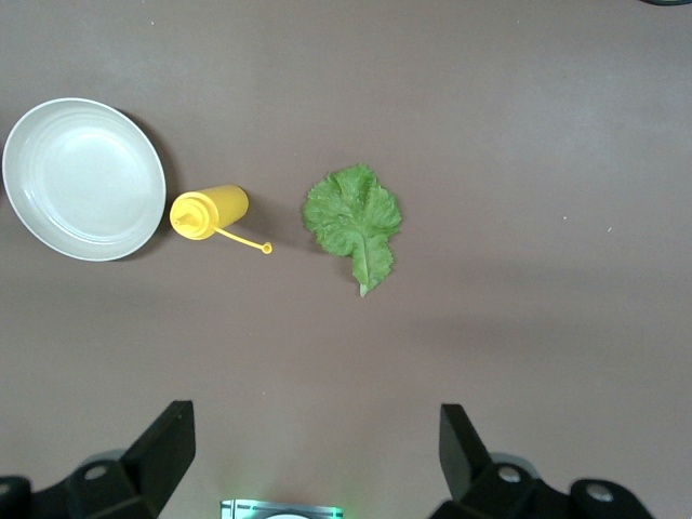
Tell me the distance from the camera to pixel (351, 266).
A: 27.8 cm
B: 56.6 cm
-> B
Say the depth of the yellow squeeze bottle at pixel (211, 211).
A: 21.9 cm
B: 142.0 cm
C: 40.9 cm
D: 76.2 cm
-> C
What is the Euclidean distance between the green lettuce leaf at pixel (354, 216) and the yellow squeeze bottle at pixel (211, 211)?
A: 5.3 cm
B: 9.9 cm
C: 2.8 cm
D: 18.6 cm
-> D
what depth is pixel (471, 414) at
A: 180.2 cm
B: 62.3 cm
C: 36.6 cm
D: 105.9 cm
-> B
quick q: the beige plate at pixel (85, 178) under 100 cm from the cam?
A: No
B: Yes
-> B
How far is the beige plate at pixel (85, 178) located from pixel (185, 231)?
A: 105.5 cm
B: 22.9 cm
C: 49.2 cm
-> B
